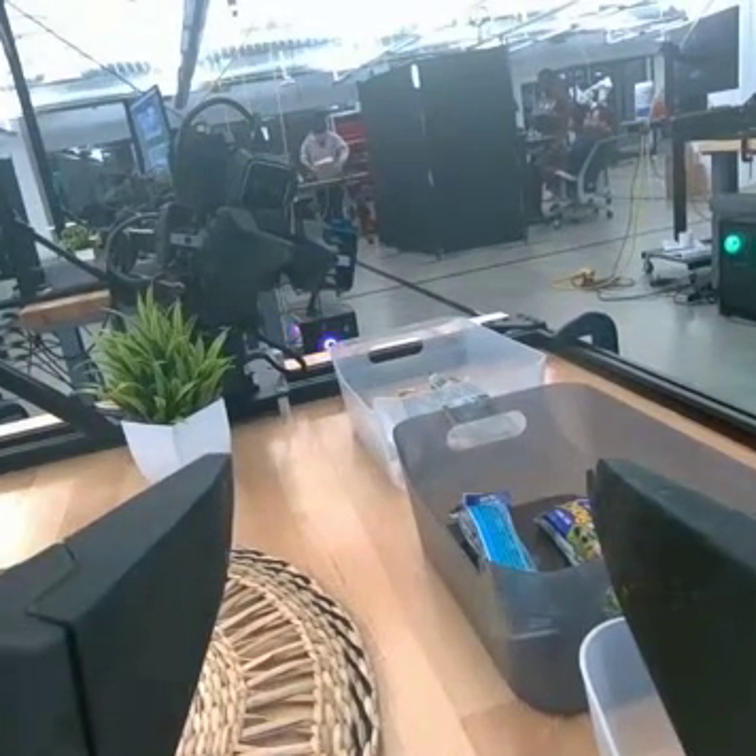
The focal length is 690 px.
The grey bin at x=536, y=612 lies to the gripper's right.
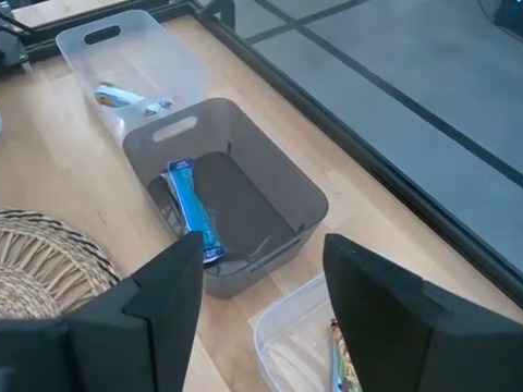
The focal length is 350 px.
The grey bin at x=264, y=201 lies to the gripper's right.
